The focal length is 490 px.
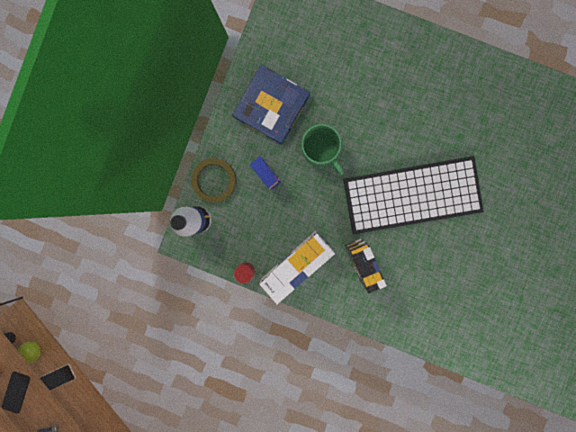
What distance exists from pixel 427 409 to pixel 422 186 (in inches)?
48.10

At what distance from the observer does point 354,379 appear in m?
1.966

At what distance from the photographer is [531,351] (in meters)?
1.125

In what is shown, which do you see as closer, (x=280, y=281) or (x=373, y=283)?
(x=373, y=283)

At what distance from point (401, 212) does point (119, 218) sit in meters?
1.293

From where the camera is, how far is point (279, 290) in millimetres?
1054

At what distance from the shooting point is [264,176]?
3.444 ft

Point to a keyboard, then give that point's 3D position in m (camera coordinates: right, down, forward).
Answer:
(413,195), at (0.287, -0.046, 1.113)

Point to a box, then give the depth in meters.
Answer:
(365,265), 0.974 meters

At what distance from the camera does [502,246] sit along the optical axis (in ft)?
3.678

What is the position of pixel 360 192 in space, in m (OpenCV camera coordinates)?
(0.166, -0.055, 1.115)

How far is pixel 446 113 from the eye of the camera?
1118 mm

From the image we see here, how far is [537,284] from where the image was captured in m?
1.120

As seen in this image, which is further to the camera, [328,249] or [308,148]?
[308,148]

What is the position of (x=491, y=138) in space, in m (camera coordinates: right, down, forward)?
(0.467, -0.178, 1.116)

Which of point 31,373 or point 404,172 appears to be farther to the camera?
point 31,373

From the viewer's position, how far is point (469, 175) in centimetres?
110.3

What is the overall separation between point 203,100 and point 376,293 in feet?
3.853

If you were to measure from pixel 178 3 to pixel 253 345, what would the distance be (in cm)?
129.1

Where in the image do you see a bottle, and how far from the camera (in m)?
(190, 220), 0.996 m
